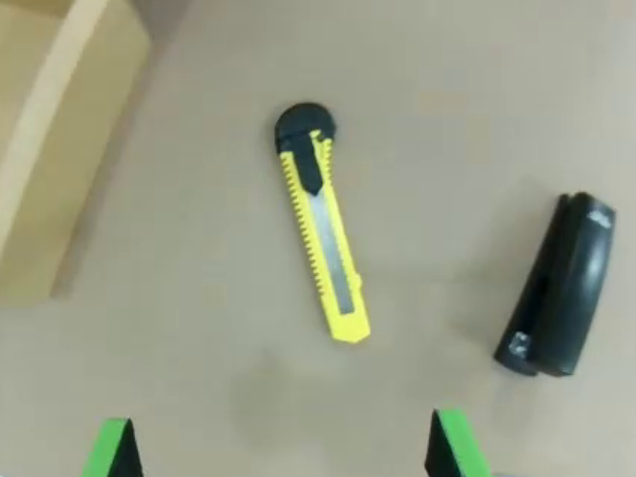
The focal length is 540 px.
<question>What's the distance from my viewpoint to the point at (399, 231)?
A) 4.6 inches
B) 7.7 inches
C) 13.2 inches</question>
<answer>C)</answer>
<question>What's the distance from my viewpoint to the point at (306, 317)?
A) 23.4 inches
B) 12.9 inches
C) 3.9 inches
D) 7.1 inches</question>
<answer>B)</answer>
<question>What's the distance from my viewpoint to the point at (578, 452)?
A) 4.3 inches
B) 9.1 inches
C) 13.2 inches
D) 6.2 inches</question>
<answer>C)</answer>
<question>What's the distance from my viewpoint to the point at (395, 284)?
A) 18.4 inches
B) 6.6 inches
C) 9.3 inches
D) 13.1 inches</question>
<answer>D)</answer>
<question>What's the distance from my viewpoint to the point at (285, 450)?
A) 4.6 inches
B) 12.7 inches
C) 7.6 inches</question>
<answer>B)</answer>
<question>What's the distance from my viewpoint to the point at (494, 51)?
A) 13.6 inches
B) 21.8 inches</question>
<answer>A)</answer>
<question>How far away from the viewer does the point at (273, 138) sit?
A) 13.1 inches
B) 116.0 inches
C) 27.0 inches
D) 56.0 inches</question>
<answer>A)</answer>
